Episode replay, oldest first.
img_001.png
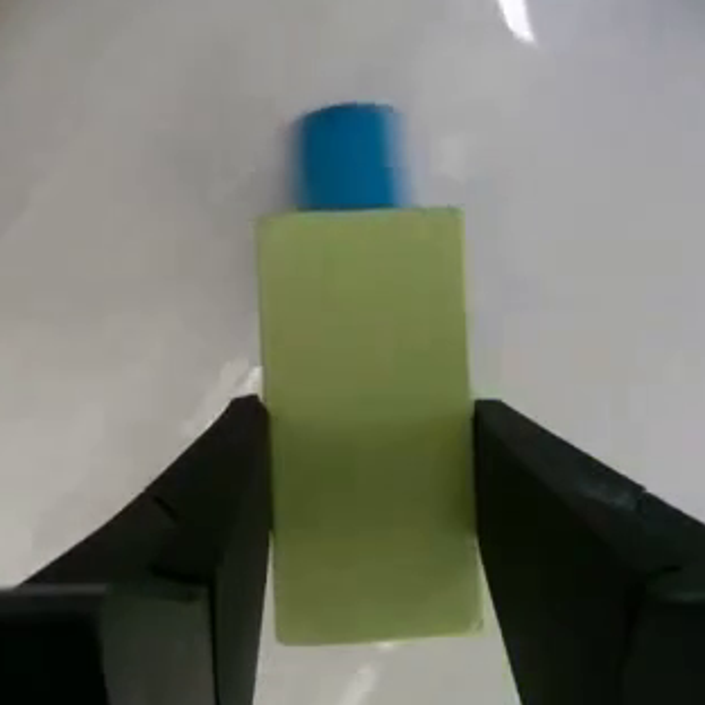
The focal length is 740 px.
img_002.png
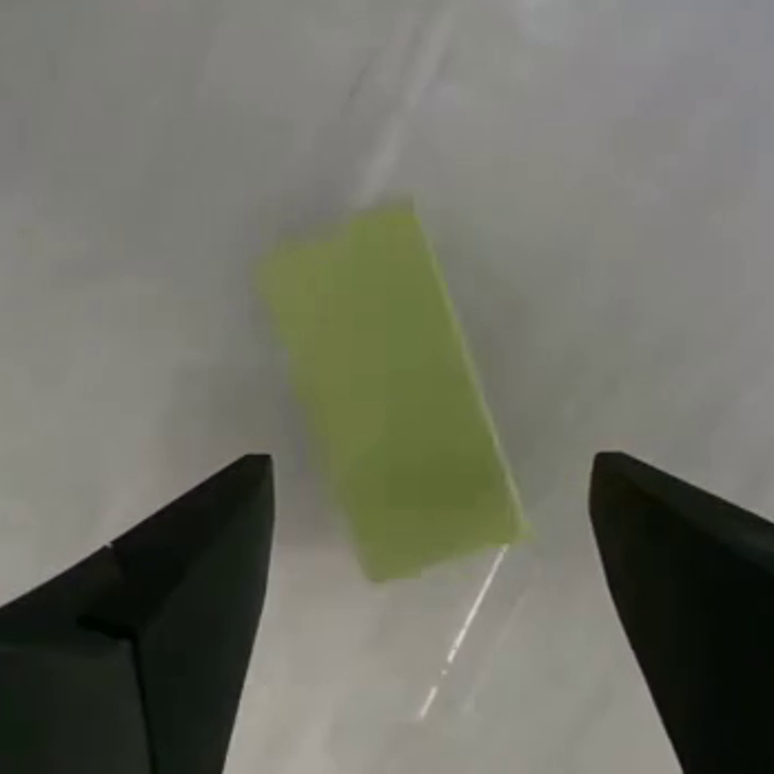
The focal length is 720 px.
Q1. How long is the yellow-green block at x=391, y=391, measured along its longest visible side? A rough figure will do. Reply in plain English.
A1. Around 59 mm long.

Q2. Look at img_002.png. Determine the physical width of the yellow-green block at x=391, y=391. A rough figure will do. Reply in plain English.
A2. I'd say 29 mm.

